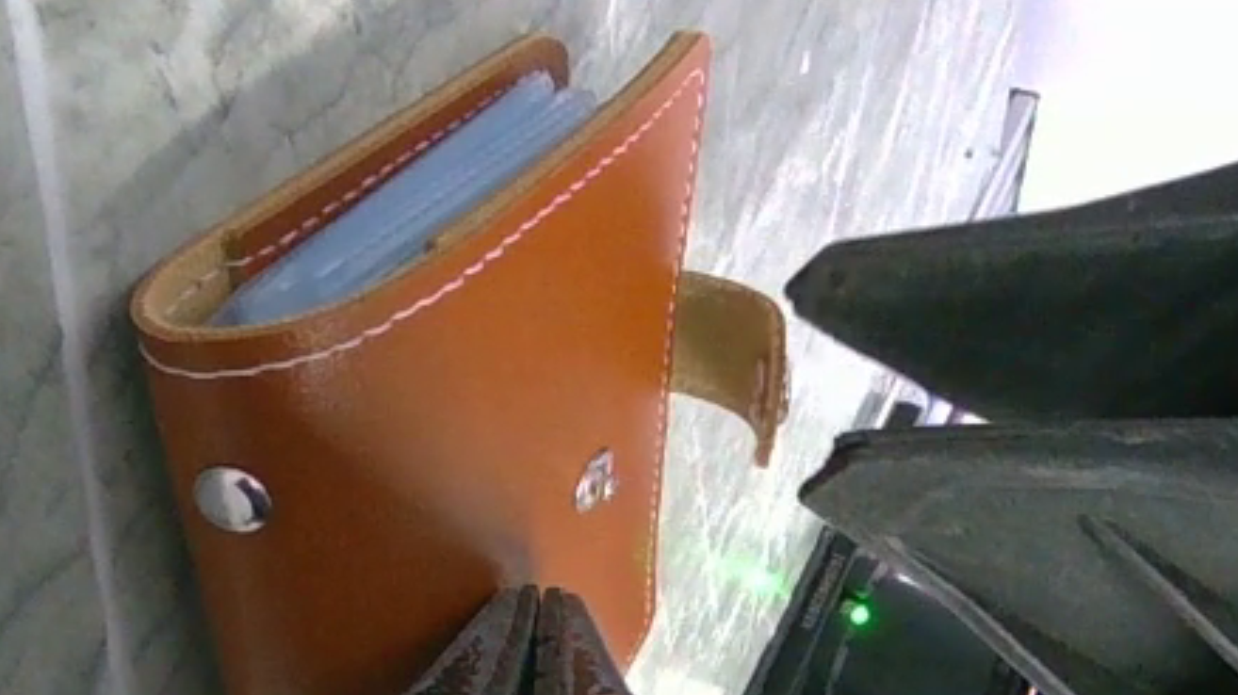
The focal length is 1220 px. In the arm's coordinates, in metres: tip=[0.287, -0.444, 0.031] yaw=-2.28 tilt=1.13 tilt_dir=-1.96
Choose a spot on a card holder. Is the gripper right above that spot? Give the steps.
Card holder: at (414, 433)
Where the gripper would land: (400, 565)
Offset right in the picture ≈ -0.021 m
Offset up in the picture ≈ 0.038 m
Picture right, in the arm's axes = (cos(yaw), sin(yaw)) = (cos(-2.28), sin(-2.28)) = (-0.651, -0.759)
Picture up, in the arm's axes = (-sin(yaw), cos(yaw)) = (0.759, -0.651)
Move = offset right × picture right + offset up × picture up = -0.021 × (-0.651, -0.759) + 0.038 × (0.759, -0.651) = (0.043, -0.009) m
Goal = tip + move = (0.287, -0.444) + (0.043, -0.009) = (0.330, -0.453) m
Distance to move = √(0.043² + (-0.009)²) = 0.044 m
Lined up (within 0.02 m)? 0.044 ≥ 0.02, so no
